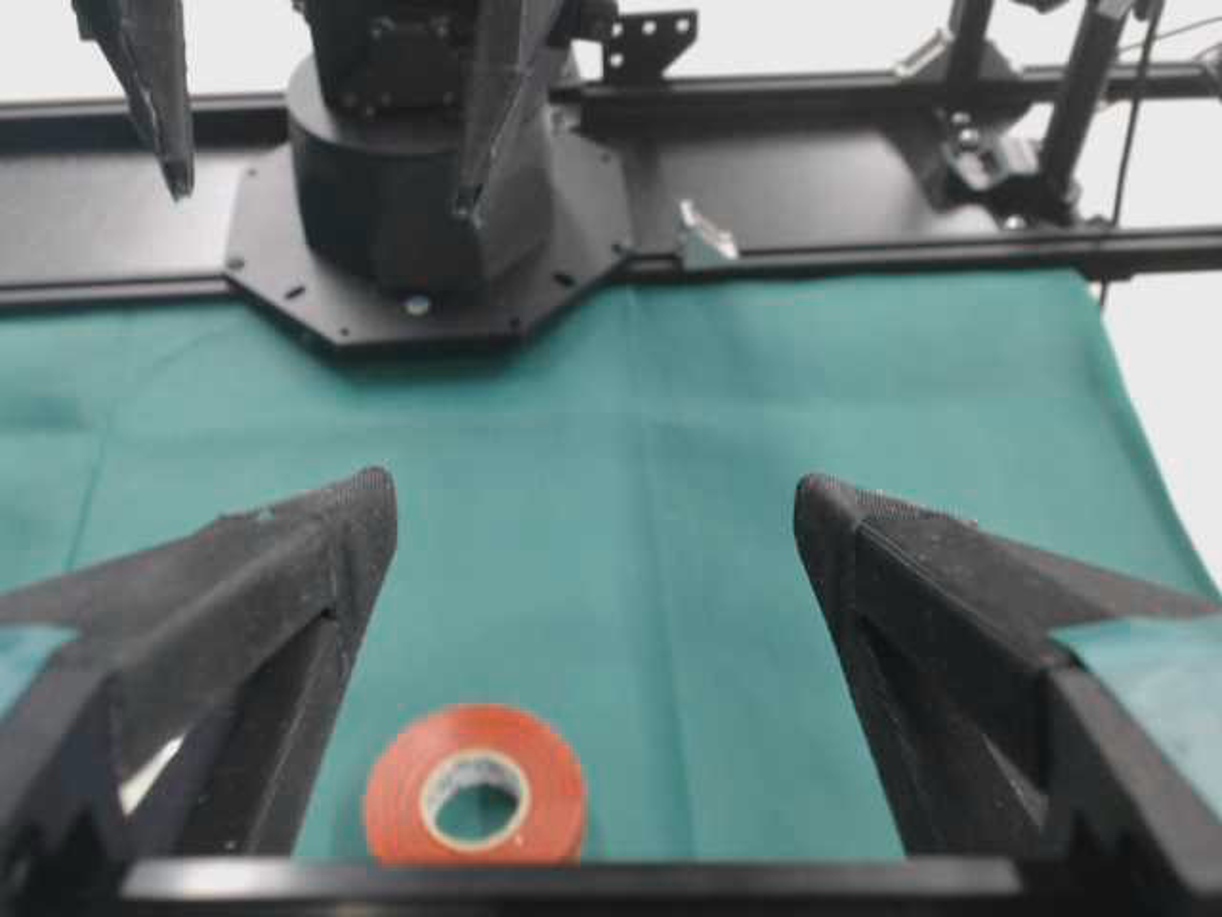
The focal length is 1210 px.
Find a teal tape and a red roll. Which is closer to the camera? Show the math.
Teal tape: pixel (1159, 667), depth: about 9.2 cm
Red roll: pixel (455, 749), depth: about 43.4 cm
Depths: 9.2 < 43.4
Closer to the camera: teal tape
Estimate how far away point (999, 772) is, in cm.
12.8
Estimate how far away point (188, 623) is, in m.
0.10
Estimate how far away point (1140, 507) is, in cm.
54.4
